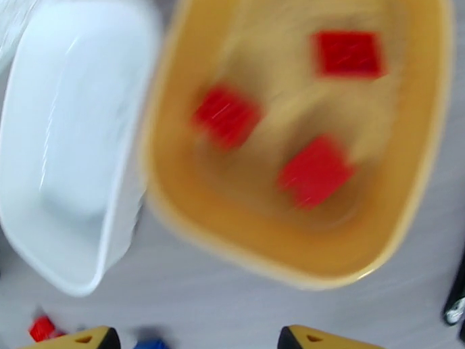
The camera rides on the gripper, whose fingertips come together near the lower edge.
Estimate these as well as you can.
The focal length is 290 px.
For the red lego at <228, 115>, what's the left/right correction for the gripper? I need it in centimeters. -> right: 1.4 cm
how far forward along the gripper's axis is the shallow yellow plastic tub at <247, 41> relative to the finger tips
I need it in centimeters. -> 16.4 cm
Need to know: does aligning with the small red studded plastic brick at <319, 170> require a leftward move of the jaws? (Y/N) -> N
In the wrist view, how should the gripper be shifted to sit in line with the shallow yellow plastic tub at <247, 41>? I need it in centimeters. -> right: 3.2 cm, up: 10.6 cm
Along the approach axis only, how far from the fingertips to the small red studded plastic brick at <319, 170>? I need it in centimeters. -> 9.8 cm
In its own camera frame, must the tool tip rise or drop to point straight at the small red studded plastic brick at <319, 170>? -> up
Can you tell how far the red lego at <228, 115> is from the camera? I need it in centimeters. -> 17.1 cm
